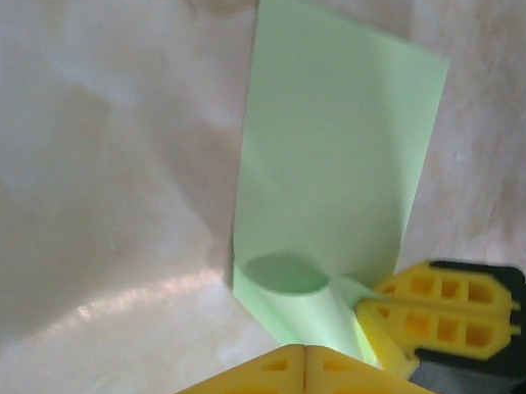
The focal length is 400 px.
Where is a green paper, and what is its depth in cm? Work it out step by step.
Location: (343, 98)
Edge pixels: (277, 339), (356, 23)
Apparent size = sqrt((356 - 277)**2 + (339 - 23)**2) = 326 px
True size ~ 12.2 cm
Depth = focal length * true size / apparent size = 400 * 12.2 / 326 = 15.0 cm
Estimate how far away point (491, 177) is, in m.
0.262
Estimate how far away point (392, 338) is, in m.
0.159
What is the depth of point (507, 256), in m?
0.321
